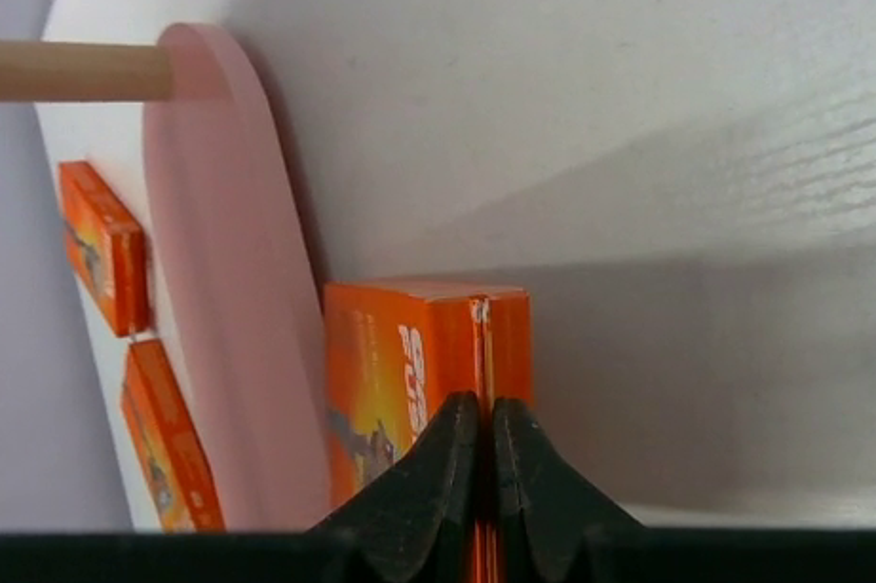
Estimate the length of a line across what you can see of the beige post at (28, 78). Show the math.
Actual size ≈ 2.8 cm
Edge pixels: (28, 42), (28, 101)
Size in pixels = 101 - 42 = 59 px
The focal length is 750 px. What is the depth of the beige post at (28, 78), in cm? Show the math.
Depth = focal length · actual size / size in pixels = 750 · 2.8 / 59 = 35.6 cm
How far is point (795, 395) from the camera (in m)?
0.18
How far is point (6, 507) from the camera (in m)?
0.82
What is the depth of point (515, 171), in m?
0.24
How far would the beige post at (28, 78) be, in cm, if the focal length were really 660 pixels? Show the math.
Depth = focal length · actual size / size in pixels = 660 · 2.8 / 59 = 31.3 cm
